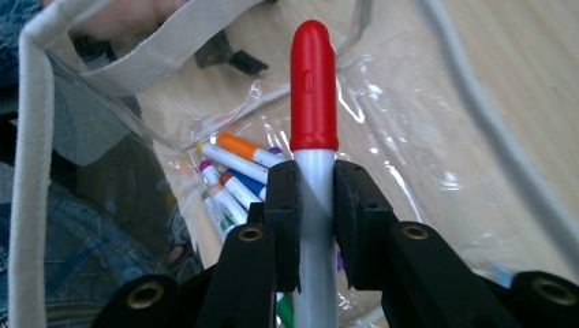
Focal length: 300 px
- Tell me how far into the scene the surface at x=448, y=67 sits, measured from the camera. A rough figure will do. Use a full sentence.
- The estimated depth of the surface at x=448, y=67 from the camera is 33 cm.
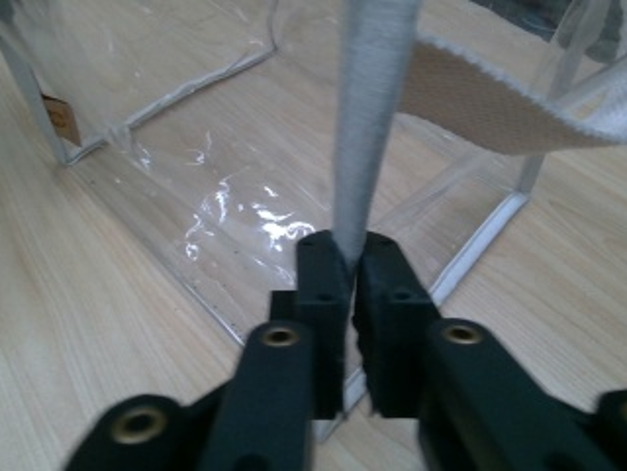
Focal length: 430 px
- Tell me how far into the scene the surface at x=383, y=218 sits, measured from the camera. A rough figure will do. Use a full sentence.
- The estimated depth of the surface at x=383, y=218 from the camera is 27 cm.
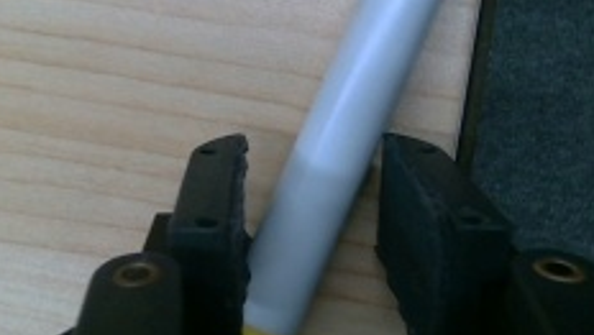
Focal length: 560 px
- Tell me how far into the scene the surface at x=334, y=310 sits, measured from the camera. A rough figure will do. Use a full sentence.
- The estimated depth of the surface at x=334, y=310 from the camera is 11 cm.
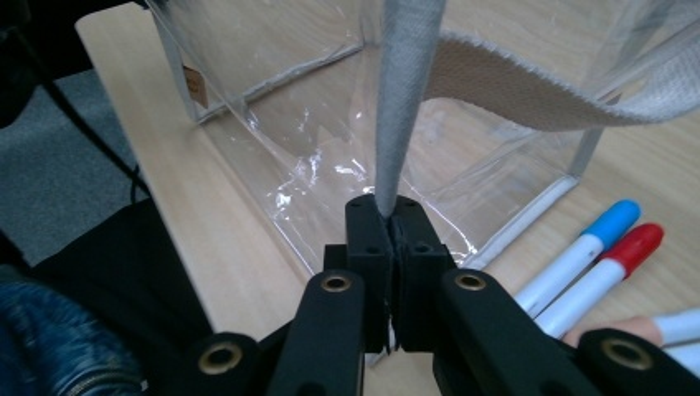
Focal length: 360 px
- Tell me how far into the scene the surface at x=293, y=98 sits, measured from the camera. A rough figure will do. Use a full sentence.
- The estimated depth of the surface at x=293, y=98 from the camera is 33 cm.
